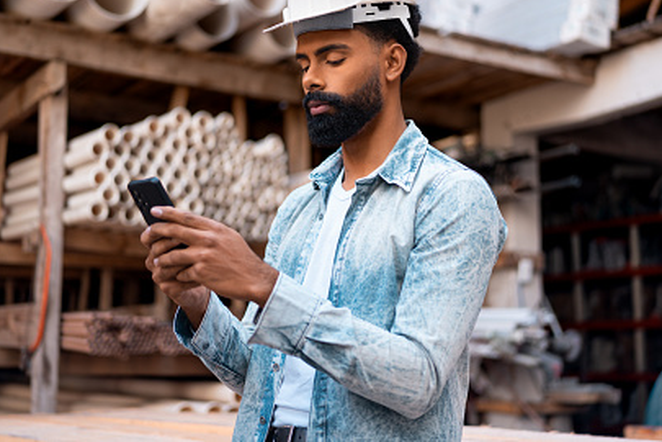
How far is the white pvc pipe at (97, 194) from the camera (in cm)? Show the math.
Opposite edges: (67, 198), (120, 196)
Physical span ≈ 31.7 cm
Span in pixels = sqrt((120 - 67)^2 + (198 - 196)^2) = 53 px
Focal length ≈ 910 px
Depth = focal length * physical span / span in pixels = 910 * 31.7 / 53 = 544.3 cm
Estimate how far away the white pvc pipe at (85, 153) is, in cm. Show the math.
Opposite edges: (64, 165), (106, 145)
Physical span ≈ 28.8 cm
Span in pixels = sqrt((106 - 64)^2 + (165 - 145)^2) = 47 px
Depth = focal length * physical span / span in pixels = 910 * 28.8 / 47 = 557.6 cm
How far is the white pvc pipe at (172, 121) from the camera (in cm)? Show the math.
Opposite edges: (158, 129), (189, 111)
Physical span ≈ 22.7 cm
Span in pixels = sqrt((189 - 158)^2 + (129 - 111)^2) = 36 px
Depth = focal length * physical span / span in pixels = 910 * 22.7 / 36 = 573.8 cm
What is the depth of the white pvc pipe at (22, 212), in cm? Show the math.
Opposite edges: (5, 216), (40, 208)
Physical span ≈ 24.2 cm
Span in pixels = sqrt((40 - 5)^2 + (216 - 208)^2) = 36 px
Depth = focal length * physical span / span in pixels = 910 * 24.2 / 36 = 611.7 cm
